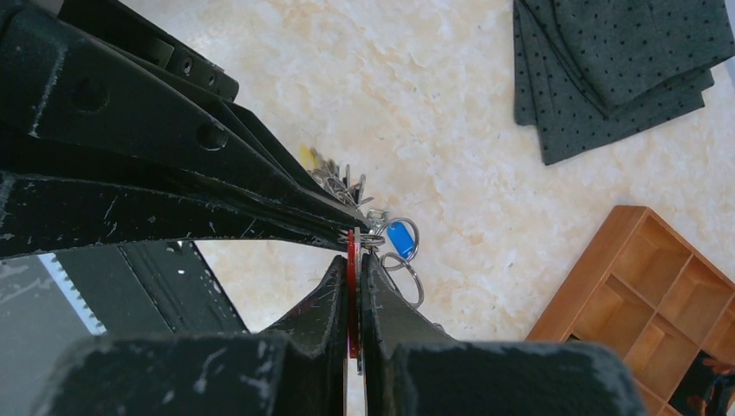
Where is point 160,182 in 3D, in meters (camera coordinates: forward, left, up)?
(0.106, 0.059, 0.008)

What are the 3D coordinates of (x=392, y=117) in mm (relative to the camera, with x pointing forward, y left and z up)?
(423, -27, 105)

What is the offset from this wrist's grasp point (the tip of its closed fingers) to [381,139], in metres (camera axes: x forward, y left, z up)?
(0.273, -0.020, 0.100)

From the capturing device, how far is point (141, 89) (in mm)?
87

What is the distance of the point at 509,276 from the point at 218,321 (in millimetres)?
341

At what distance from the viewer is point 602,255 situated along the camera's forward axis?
447 millimetres

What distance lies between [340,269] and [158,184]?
59mm

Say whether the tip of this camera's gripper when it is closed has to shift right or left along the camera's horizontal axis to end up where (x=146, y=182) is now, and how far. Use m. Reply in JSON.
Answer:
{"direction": "left", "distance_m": 0.057}

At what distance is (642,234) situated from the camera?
1.574 feet

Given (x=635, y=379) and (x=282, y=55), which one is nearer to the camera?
(x=282, y=55)

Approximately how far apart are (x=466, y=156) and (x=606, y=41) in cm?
20.4

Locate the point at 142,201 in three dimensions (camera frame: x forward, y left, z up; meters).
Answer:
(0.103, 0.062, 0.002)

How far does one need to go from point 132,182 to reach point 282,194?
0.05 m

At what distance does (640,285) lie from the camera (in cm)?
47.6

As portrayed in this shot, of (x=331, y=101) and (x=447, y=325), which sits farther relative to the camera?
(x=447, y=325)

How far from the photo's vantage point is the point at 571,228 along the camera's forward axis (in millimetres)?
471

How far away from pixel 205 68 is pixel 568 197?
1.495ft

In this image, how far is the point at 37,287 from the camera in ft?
1.19

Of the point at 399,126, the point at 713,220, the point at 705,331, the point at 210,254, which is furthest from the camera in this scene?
the point at 713,220

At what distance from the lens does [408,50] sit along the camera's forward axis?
1.385 ft

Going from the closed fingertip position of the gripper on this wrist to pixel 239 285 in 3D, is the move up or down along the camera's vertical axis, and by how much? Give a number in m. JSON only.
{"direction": "down", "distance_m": 0.060}

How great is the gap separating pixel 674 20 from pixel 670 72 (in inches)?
2.20

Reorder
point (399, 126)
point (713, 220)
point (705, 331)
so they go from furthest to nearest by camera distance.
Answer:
point (713, 220) > point (705, 331) > point (399, 126)

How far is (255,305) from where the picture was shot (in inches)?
16.05

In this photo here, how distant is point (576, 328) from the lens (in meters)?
0.48

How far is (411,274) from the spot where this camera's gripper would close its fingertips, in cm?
29.7

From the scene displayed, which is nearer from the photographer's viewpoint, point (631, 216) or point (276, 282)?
point (276, 282)
